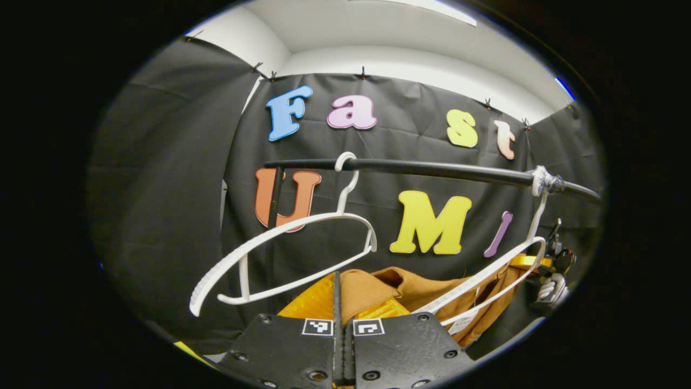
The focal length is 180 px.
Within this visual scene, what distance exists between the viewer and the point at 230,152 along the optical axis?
26.02 inches

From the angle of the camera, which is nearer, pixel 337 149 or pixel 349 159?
pixel 349 159

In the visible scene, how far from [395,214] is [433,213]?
0.495 ft

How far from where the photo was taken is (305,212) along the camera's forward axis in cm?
63.9

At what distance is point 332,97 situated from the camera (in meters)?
0.679

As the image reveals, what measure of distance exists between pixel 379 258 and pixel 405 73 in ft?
3.533

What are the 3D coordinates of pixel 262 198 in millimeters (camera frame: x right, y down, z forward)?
(-366, 2, 670)

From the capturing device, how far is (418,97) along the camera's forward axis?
2.125ft

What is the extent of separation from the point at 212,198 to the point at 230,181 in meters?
0.138

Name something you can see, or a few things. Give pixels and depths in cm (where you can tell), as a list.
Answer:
- brown garment [410,289]
- white hanger [486,275]
- white tag [461,323]
- black rail [432,170]: 16.0 cm

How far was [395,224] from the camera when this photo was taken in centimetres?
61.7

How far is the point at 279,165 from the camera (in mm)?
298

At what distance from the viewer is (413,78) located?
0.691 metres

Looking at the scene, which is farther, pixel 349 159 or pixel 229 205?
pixel 229 205

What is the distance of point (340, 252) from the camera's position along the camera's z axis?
615mm

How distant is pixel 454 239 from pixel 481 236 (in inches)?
6.29

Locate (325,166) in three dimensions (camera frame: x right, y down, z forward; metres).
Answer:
(-0.033, -0.050, 0.234)
